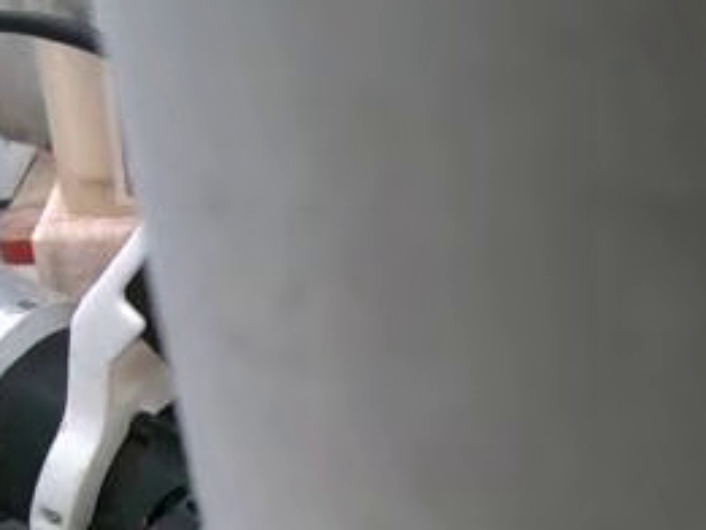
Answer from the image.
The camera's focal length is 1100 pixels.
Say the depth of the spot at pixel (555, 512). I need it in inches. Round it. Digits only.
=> 2
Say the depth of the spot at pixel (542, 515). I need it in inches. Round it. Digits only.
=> 2
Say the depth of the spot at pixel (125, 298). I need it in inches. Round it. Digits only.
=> 9
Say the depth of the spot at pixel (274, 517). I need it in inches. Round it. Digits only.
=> 2
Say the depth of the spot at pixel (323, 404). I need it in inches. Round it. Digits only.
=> 2
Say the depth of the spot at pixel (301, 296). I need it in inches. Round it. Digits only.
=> 2
